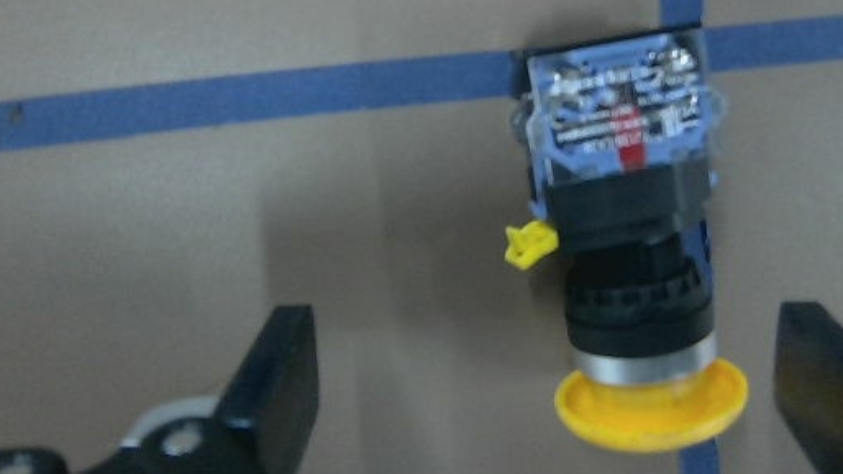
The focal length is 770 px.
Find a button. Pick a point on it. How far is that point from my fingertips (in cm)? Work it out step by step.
Where the fingertips would meet: at (543, 326), depth: about 15.9 cm
Button: at (624, 225), depth: about 14.3 cm
Forward = object depth - fingertip depth = 14.3 - 15.9 = -1.6 cm
Right of the fingertips: about 1.4 cm
Down from the fingertips: about -2.3 cm
Total distance = sqrt(forward^2 + right^2 + down^2) = sqrt((-1.6)^2 + 1.4^2 + (-2.3)^2) = 3.1 cm
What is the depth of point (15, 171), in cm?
15.6
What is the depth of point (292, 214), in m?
0.163
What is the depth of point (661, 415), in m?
0.149
